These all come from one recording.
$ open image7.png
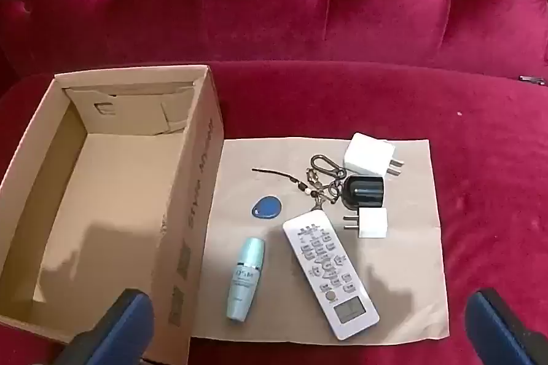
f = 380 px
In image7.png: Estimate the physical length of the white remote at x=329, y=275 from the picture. 0.134 m
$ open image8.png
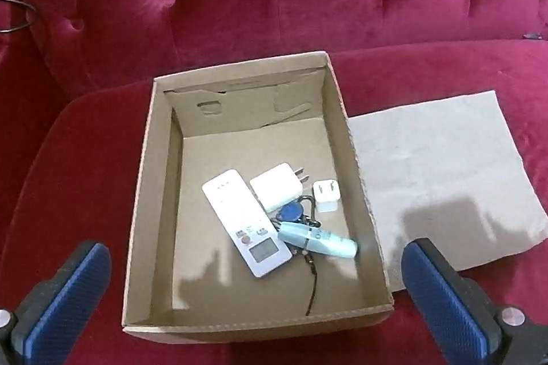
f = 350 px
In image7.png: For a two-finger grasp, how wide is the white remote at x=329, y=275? 0.048 m
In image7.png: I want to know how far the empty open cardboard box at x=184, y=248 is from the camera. 0.330 m
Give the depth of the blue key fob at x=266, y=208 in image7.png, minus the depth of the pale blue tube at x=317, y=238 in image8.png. 0.064 m
